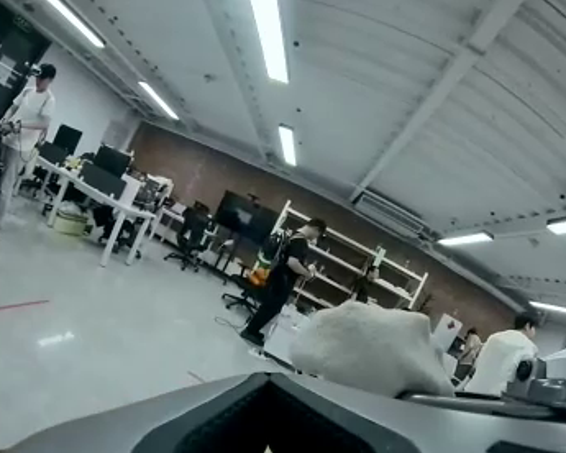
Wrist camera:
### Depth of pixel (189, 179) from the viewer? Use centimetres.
about 494.3 cm

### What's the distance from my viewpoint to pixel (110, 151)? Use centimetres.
about 257.5 cm

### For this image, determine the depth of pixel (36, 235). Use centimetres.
about 206.7 cm

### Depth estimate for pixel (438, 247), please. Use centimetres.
about 452.5 cm

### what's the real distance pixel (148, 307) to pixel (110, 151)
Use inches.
about 76.1 in

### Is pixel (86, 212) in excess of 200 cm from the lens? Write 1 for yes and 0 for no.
1

